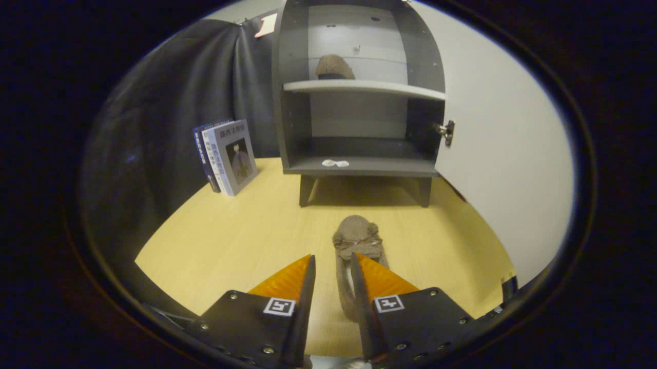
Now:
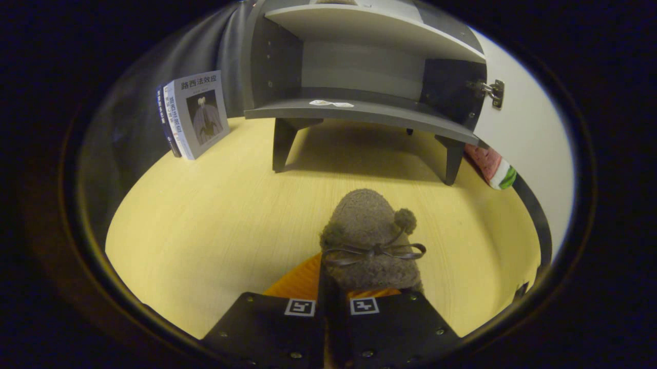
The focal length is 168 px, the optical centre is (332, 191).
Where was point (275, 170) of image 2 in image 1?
[300, 206]
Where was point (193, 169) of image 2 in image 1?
[234, 204]
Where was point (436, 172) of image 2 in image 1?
[415, 198]
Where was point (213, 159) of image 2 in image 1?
[251, 196]
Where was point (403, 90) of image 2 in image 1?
[391, 132]
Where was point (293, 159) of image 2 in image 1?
[313, 197]
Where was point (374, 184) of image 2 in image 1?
[367, 212]
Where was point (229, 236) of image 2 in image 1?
[276, 246]
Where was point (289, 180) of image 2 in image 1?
[311, 213]
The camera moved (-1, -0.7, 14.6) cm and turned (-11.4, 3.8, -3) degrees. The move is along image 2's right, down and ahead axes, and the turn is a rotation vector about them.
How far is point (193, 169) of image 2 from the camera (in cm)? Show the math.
Same point in image 1: (234, 204)
Lens distortion: too large to triangulate
Depth ~ 27.4 cm
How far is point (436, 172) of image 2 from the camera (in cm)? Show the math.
Same point in image 1: (415, 198)
Lens distortion: too large to triangulate
Depth ~ 31.3 cm
